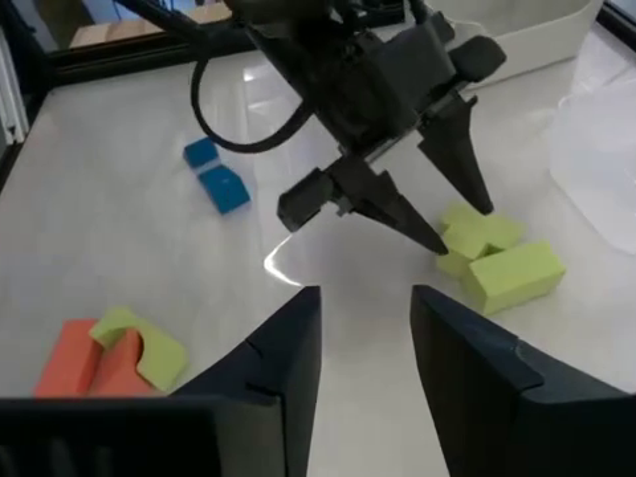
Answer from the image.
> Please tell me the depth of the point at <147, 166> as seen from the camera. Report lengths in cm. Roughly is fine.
46 centimeters
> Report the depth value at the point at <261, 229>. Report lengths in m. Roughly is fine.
0.38 meters
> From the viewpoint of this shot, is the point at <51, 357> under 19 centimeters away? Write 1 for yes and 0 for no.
0
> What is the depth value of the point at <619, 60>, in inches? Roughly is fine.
18 inches
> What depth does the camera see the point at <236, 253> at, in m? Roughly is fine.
0.37 meters
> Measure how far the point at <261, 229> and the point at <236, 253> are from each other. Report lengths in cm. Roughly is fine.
3 centimeters
